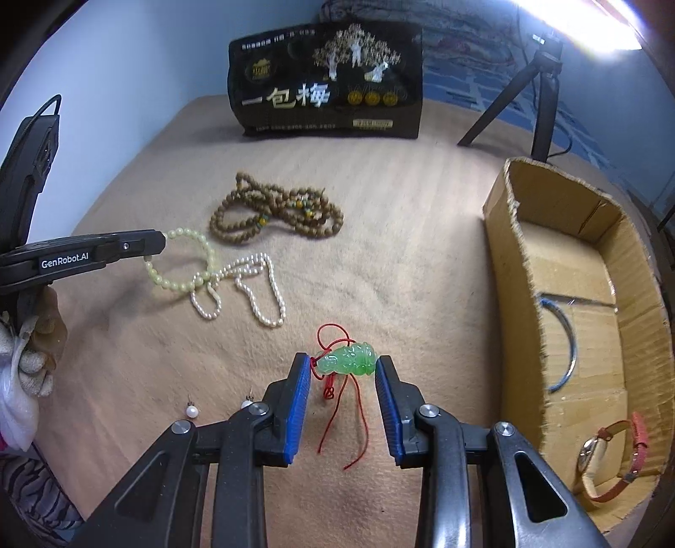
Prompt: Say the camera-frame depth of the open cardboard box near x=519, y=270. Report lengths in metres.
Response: Roughly 0.116 m.

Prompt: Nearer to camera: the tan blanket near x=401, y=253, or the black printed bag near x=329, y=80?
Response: The tan blanket, by the look of it.

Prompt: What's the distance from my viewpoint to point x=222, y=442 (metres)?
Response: I'd say 0.063 m.

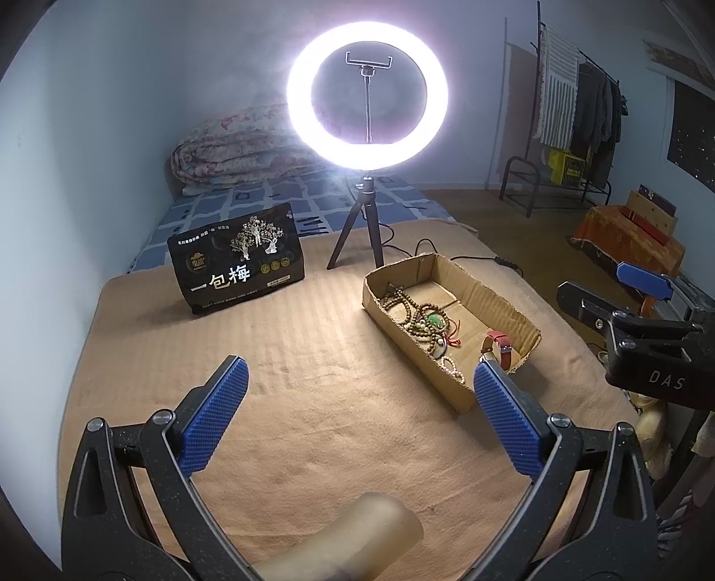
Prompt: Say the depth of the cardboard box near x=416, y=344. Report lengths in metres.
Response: Roughly 0.336 m.

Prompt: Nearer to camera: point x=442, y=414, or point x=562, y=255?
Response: Point x=442, y=414, by the look of it.

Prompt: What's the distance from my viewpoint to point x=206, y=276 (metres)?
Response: I'd say 0.424 m.

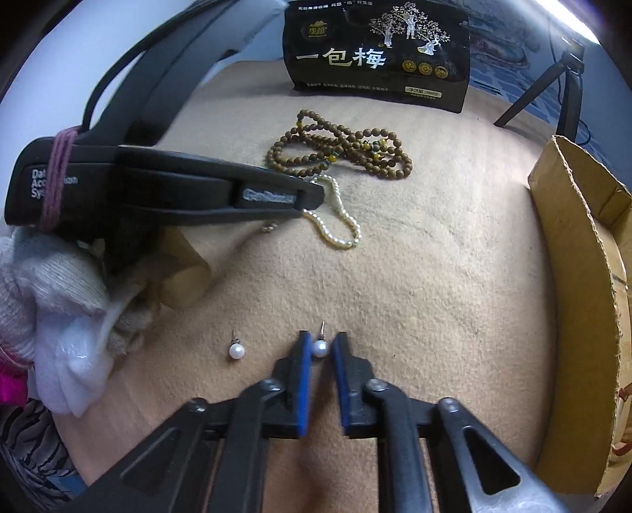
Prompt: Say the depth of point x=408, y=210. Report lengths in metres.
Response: Roughly 0.156 m.

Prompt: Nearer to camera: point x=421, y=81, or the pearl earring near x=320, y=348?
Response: The pearl earring near x=320, y=348, by the look of it.

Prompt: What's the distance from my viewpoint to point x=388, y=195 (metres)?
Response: I'd say 0.164 m.

